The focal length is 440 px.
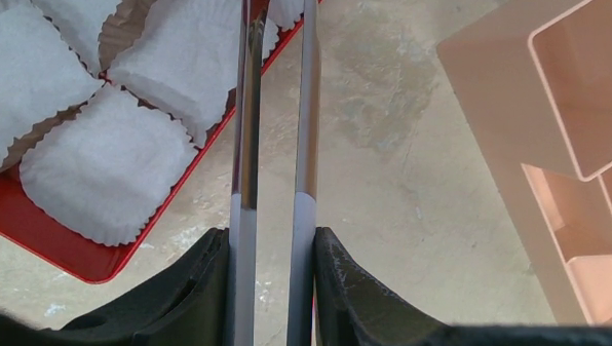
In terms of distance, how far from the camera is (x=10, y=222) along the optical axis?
210mm

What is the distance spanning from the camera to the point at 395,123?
29.4 cm

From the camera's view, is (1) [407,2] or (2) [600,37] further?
(1) [407,2]

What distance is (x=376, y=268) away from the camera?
0.315 meters

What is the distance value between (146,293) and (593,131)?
26.5 cm

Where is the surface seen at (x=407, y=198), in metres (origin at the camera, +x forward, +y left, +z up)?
(0.307, -0.070, -0.018)

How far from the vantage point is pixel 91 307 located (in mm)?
278

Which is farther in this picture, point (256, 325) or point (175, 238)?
point (256, 325)

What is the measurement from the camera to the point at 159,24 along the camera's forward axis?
0.796 ft

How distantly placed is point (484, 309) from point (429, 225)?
0.087 meters

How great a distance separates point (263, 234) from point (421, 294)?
0.128 meters

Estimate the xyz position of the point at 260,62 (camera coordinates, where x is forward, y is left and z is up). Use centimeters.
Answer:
(14.6, 1.5, 3.7)

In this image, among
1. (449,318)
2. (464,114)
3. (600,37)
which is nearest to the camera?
(600,37)

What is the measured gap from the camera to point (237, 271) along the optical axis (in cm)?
10.1

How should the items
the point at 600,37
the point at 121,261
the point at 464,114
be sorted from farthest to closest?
the point at 464,114, the point at 600,37, the point at 121,261

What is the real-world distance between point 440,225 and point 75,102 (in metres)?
0.248

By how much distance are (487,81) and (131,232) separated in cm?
22.7

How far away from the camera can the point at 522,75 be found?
0.728 ft

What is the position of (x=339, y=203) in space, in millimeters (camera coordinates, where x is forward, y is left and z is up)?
(298, -22, -20)

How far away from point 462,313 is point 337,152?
163 millimetres

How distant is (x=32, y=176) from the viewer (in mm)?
246

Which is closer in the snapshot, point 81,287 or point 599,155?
point 599,155

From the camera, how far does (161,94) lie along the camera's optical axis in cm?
25.4
